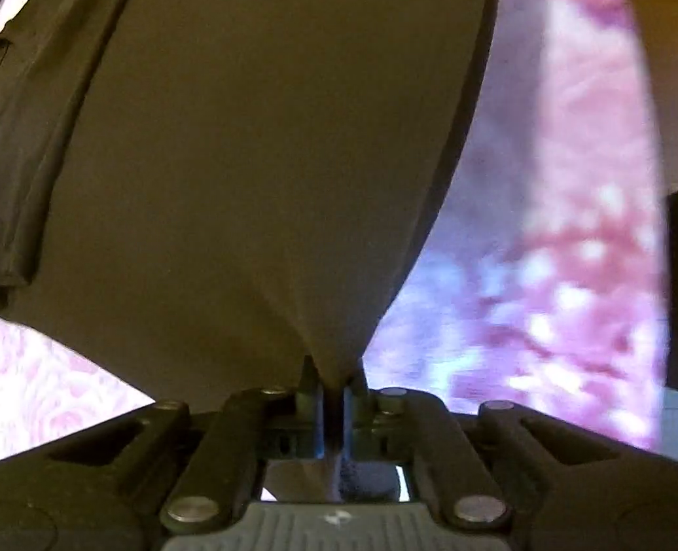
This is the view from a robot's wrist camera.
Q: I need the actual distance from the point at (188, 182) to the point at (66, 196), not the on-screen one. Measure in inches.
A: 5.6in
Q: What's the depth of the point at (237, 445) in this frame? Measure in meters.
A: 0.081m
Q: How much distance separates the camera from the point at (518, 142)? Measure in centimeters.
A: 23.9cm
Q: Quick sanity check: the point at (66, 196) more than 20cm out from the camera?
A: yes
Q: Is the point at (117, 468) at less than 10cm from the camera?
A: yes
